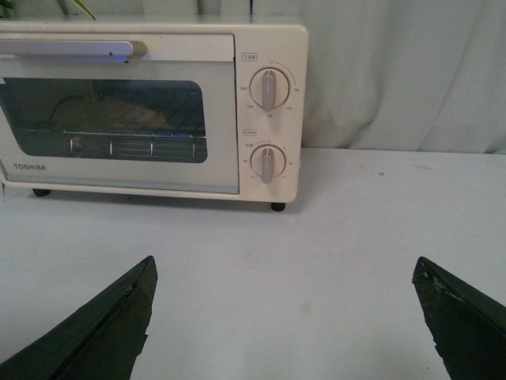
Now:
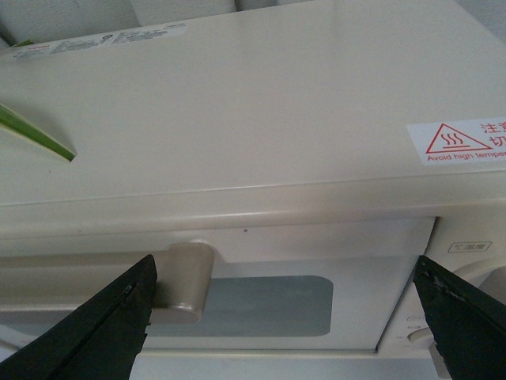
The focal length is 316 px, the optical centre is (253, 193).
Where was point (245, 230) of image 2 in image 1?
[160, 37]
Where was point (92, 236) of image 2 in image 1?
[96, 31]
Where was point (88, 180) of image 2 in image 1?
[100, 22]
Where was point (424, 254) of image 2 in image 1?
[234, 62]
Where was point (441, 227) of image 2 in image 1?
[236, 41]
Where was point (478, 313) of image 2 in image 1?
on the gripper
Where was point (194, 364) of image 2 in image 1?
[125, 211]
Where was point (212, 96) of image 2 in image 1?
[166, 19]
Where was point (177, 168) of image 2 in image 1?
[140, 22]
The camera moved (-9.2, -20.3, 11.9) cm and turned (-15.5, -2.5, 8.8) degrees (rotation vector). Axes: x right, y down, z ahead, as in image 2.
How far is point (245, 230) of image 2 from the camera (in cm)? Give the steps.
Match in image 1: (160, 37)
Lens distortion: small
Without the rotation = (160, 37) rotated by (15.5, 2.5, -8.8) degrees = (125, -65)
Disparity in y = -65 - 230 = -295 px
Pixels from centre = -65 - 193 = -258 px
Depth = (focal length * move down - pixels from centre * move ahead) / disparity = (316 * (-20.3) - (-258) * 11.9) / (-295) = (-6414.8 - (-3070.2)) / (-295) = -3344.6 / (-295) = 11.3 cm
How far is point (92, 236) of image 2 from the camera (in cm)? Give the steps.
Match in image 1: (96, 31)
Lens distortion: small
Without the rotation = (96, 31) rotated by (15.5, 2.5, -8.8) degrees = (51, -59)
Disparity in y = -59 - 236 = -295 px
Pixels from centre = -59 - 193 = -252 px
Depth = (focal length * move down - pixels from centre * move ahead) / disparity = (316 * (-20.3) - (-252) * 11.9) / (-295) = (-6414.8 - (-2998.8)) / (-295) = -3416 / (-295) = 11.6 cm
